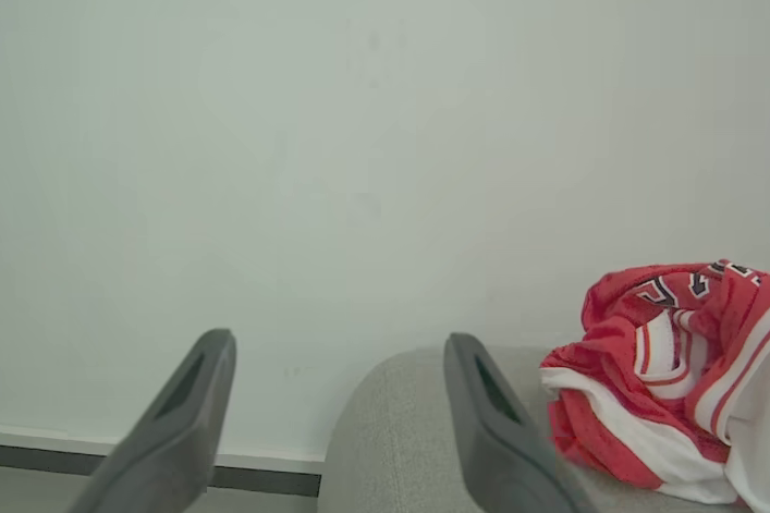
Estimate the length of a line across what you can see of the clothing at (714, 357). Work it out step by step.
Physical size ≈ 13.8 cm
Edge pixels: (675, 497), (740, 266)
Size in the image = sqrt((740 - 675)^2 + (497 - 266)^2) = 240 px
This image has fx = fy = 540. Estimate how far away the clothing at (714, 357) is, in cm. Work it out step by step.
Depth = focal length * physical size / size in the image = 540 * 13.8 / 240 = 31.1 cm
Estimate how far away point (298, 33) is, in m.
0.51
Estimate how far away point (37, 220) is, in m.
0.58
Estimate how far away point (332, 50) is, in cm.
51.1
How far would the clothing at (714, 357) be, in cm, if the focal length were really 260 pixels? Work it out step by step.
Depth = focal length * physical size / size in the image = 260 * 13.8 / 240 = 14.9 cm
